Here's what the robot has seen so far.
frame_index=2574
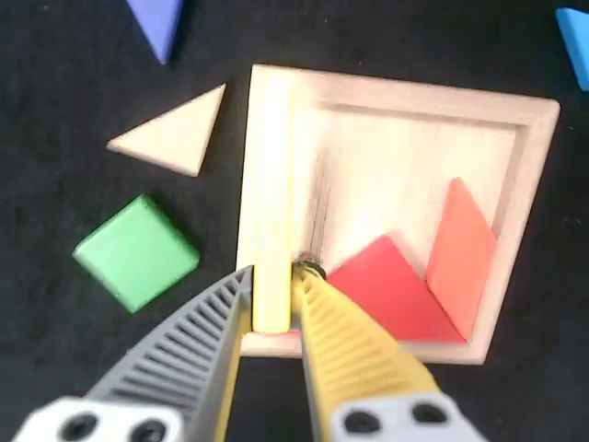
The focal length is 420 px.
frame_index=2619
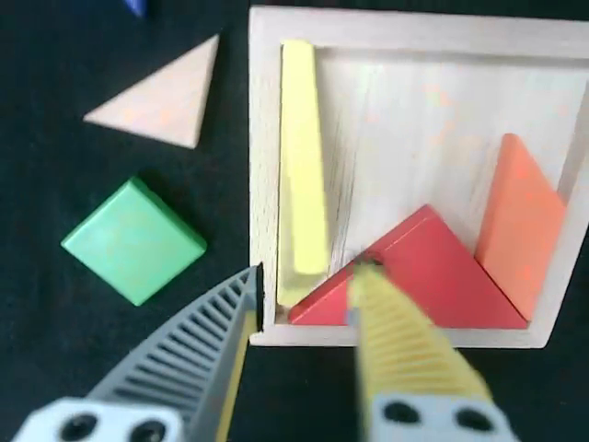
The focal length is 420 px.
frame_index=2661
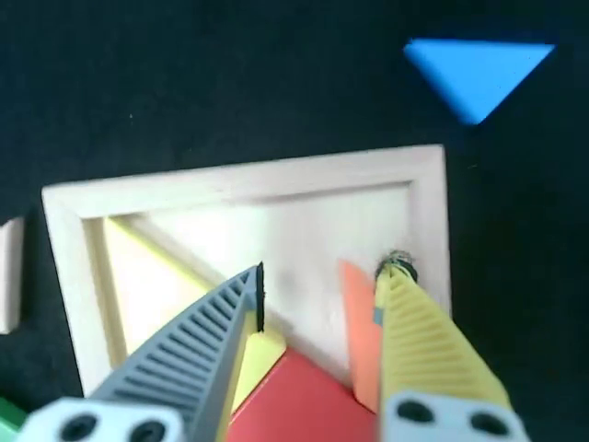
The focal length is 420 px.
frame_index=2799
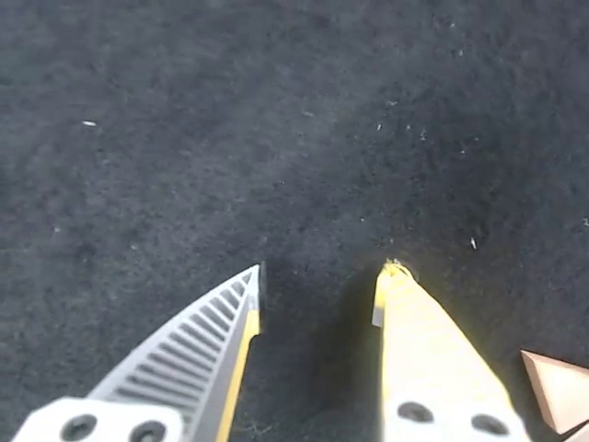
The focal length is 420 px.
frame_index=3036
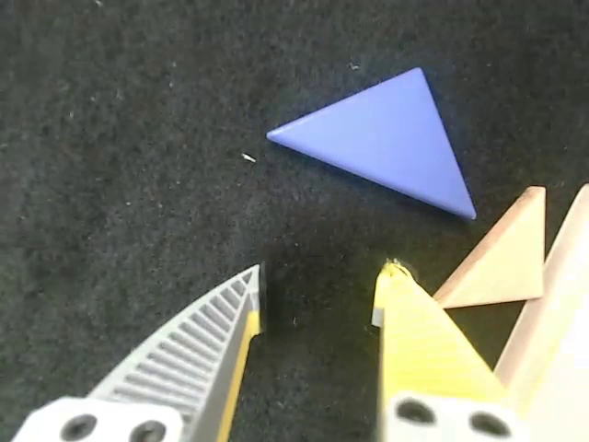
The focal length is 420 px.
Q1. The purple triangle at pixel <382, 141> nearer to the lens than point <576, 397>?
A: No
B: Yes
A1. B

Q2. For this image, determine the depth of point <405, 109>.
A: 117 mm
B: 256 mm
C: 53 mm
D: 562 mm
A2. A

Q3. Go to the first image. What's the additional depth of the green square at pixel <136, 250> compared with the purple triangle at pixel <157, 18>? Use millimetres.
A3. 23 mm

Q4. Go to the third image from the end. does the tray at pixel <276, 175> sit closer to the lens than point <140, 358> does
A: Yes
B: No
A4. B

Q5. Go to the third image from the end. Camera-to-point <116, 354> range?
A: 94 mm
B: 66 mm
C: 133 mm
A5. C

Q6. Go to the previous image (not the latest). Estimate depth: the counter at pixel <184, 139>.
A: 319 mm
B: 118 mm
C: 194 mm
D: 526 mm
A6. B

